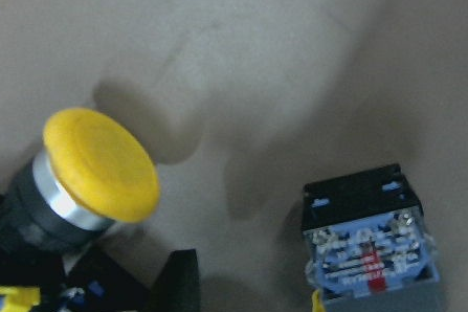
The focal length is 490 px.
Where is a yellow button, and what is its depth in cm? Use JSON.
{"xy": [103, 165], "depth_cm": 13.0}
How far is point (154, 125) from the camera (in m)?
0.16
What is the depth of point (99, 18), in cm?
14.9
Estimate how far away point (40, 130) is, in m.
0.16
